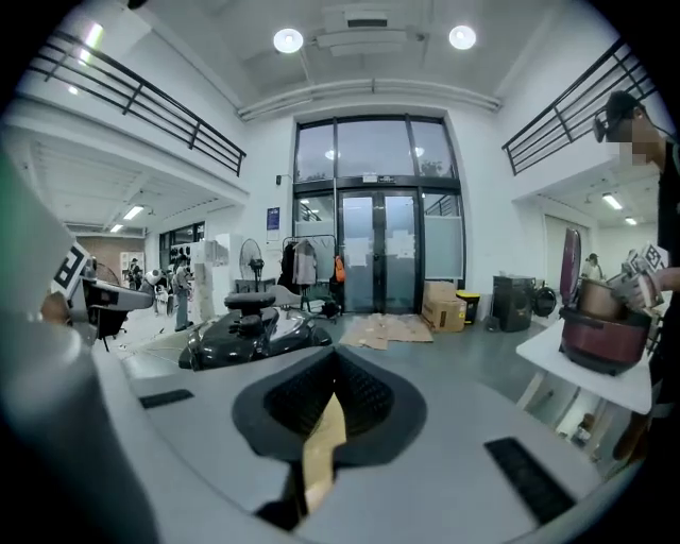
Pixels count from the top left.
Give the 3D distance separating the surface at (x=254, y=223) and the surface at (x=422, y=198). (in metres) 3.468 m
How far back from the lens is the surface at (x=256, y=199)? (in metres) 3.076 m
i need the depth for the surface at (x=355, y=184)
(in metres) 2.952 m
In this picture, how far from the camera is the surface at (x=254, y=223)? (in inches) 122.2 in
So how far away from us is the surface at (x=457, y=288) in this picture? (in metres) 2.848 m
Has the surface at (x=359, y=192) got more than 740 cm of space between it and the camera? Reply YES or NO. NO
